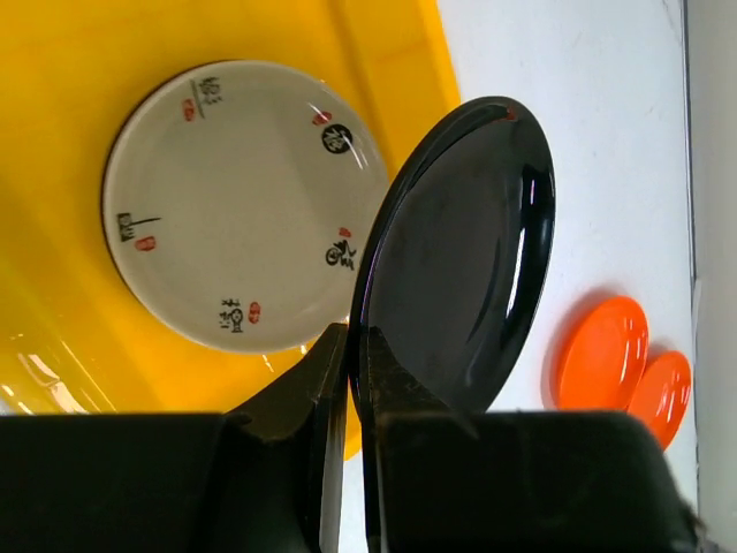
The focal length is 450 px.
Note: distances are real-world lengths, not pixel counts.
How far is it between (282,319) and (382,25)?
0.171 meters

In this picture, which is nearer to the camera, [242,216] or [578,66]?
[242,216]

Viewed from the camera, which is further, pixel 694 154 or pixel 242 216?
pixel 694 154

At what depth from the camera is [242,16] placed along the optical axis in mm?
231

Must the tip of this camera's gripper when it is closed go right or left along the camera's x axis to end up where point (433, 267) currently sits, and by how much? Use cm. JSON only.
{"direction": "right", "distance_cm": 2.9}

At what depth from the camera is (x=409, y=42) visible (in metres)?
0.235

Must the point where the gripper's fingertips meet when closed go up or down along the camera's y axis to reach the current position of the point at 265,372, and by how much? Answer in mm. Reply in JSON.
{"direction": "down", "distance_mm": 39}

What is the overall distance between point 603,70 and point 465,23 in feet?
0.548

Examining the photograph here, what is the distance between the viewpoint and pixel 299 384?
0.304 ft

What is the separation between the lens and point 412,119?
262mm

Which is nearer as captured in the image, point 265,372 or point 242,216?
point 242,216

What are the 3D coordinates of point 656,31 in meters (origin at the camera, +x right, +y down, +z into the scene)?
(0.272, -0.239, 0.425)

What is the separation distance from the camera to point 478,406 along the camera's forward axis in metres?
0.209

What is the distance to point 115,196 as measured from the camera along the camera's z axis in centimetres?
20.5

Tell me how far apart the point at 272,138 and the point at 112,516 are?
23.6 cm

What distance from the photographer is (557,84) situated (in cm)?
36.8

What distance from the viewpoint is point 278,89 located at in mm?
236

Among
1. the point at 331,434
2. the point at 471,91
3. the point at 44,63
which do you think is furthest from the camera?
the point at 471,91

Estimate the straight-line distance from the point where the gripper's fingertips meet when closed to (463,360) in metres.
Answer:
0.069

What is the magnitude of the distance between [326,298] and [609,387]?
0.378 m

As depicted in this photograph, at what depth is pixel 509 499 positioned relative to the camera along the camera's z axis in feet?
0.099

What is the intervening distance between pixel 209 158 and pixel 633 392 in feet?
1.672

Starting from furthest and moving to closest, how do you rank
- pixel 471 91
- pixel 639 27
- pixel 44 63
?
pixel 639 27 > pixel 471 91 > pixel 44 63

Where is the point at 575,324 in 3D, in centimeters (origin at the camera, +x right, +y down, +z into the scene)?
(20.3, 4.1, 44.8)

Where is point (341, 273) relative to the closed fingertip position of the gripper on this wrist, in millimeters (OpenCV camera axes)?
(-13, -22, 128)

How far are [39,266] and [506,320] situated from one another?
221 mm

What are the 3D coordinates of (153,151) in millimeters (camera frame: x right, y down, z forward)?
(-104, -63, 213)
